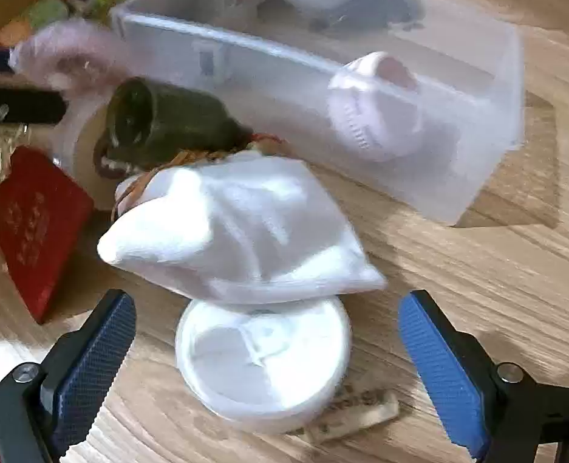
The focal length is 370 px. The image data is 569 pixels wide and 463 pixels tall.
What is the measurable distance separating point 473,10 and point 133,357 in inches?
12.40

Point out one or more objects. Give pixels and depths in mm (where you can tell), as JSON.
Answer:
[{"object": "white cloth pouch", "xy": [241, 231], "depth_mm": 129}, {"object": "clear plastic bin", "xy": [484, 134]}, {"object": "dark green cup", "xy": [163, 122], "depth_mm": 151}, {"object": "white round lidded tub", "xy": [266, 365], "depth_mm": 124}, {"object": "pale pink round case", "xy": [378, 113], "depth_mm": 170}, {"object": "red booklet", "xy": [41, 219], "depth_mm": 153}]

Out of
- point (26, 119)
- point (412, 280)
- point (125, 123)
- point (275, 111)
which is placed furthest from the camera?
point (275, 111)

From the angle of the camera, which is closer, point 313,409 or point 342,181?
point 313,409

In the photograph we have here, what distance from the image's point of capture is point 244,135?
20.1 cm

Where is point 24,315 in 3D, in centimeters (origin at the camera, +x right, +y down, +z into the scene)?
(-13.7, 4.8, 16.1)

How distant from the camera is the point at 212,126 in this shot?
0.569 feet

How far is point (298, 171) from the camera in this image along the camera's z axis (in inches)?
6.58

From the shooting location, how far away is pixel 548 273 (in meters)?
0.184

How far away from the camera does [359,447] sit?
0.138 m

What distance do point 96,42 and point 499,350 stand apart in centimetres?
25.0

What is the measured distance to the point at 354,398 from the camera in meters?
0.140

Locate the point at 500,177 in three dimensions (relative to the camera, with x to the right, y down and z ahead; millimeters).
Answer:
(148, -33, 224)

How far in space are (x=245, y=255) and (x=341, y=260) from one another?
1.50 inches

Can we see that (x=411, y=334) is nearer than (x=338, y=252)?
Yes

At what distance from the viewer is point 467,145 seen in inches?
6.10

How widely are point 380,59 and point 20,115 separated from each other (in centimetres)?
18.0

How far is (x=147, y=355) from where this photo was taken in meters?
0.157
